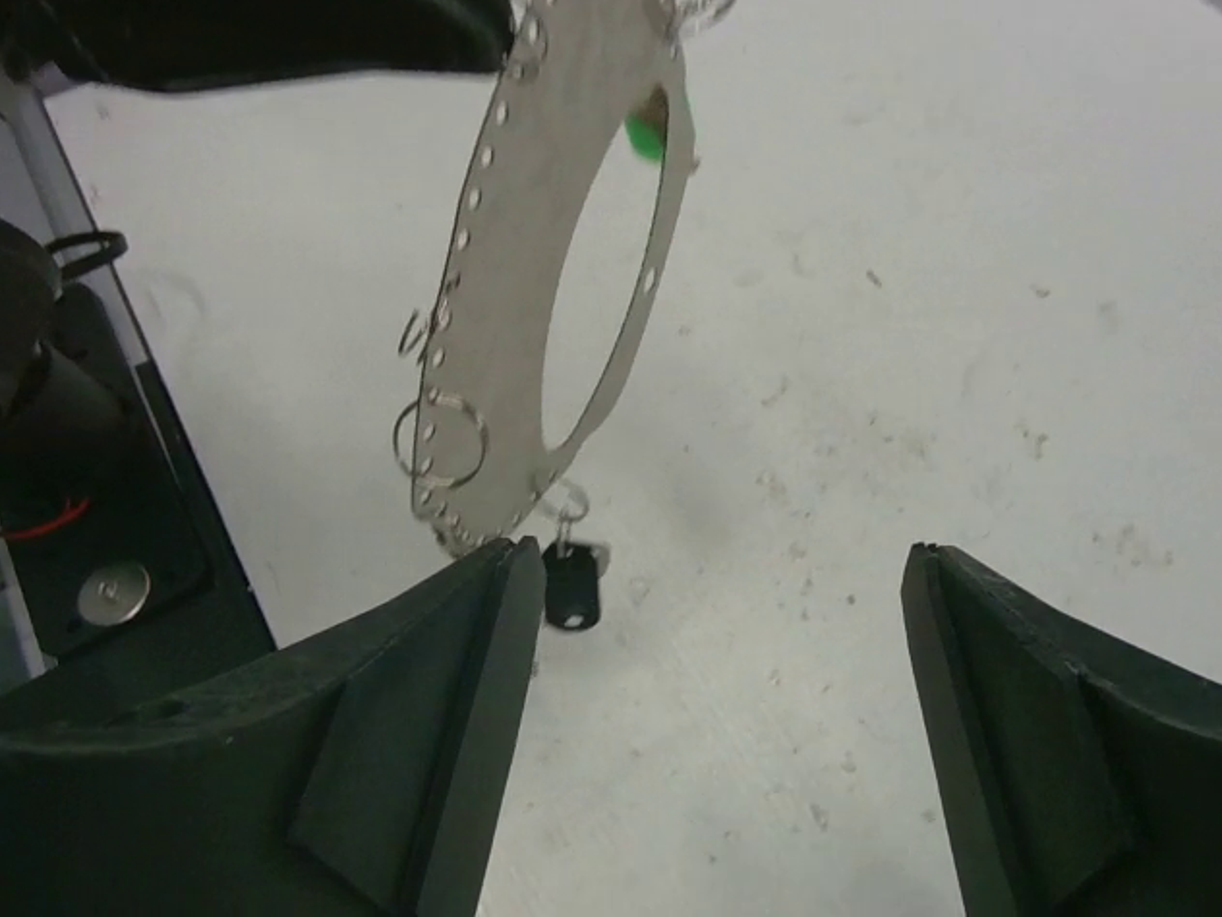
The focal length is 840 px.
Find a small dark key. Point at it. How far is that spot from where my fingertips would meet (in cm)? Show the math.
Where the fingertips would meet: at (719, 554), depth ≈ 14.9 cm
Small dark key: at (575, 560), depth ≈ 37.2 cm
Forward = object depth - fingertip depth = 37.2 - 14.9 = 22.3 cm
Right of the fingertips ≈ -6.8 cm
Down from the fingertips ≈ 3.0 cm
Distance = √(forward² + right² + down²) = √(22.3² + (-6.8)² + 3.0²) = 23.5 cm
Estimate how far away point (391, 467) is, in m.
0.41
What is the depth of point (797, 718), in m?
0.36
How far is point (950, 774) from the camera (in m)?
0.12
